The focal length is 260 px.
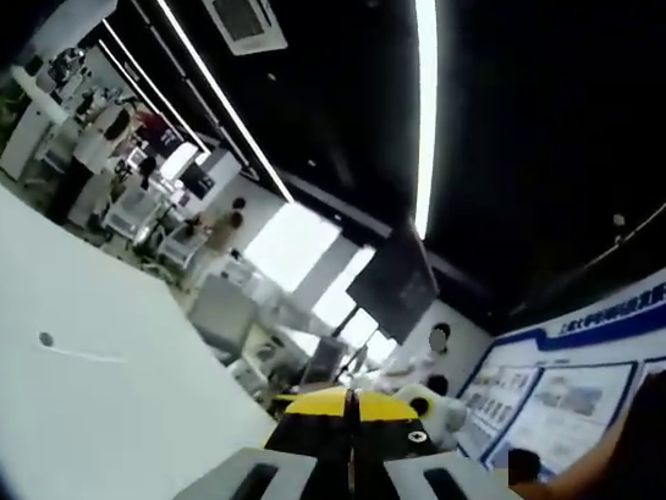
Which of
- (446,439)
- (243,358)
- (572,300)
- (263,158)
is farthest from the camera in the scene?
(263,158)

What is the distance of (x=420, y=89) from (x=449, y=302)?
148.80 inches

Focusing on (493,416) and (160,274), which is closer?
(493,416)

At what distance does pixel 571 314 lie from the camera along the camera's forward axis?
5.518 feet

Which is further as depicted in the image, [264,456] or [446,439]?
[446,439]

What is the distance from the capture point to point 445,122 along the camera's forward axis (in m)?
1.759

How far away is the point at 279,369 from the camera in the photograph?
205.3 centimetres

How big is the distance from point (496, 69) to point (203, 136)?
7089mm

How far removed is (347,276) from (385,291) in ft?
13.360

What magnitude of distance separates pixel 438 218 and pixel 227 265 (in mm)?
3355

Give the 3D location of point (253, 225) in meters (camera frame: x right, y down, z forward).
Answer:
(-1.853, -0.581, 5.840)

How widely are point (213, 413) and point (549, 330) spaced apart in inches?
120.54

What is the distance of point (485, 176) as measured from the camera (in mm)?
1919

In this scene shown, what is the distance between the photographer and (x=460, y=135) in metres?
1.760

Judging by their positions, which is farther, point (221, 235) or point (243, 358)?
point (221, 235)

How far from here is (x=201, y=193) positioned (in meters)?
3.365

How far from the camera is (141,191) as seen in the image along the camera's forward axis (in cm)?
196.1

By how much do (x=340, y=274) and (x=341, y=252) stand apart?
0.472 m

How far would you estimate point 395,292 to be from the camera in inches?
38.89

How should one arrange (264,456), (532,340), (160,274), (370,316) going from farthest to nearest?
(160,274) → (532,340) → (370,316) → (264,456)

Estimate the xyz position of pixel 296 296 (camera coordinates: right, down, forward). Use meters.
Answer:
(-0.725, 0.906, 5.009)

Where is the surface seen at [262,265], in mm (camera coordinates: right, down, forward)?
(-1516, 326, 5393)

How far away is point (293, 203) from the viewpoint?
19.407ft
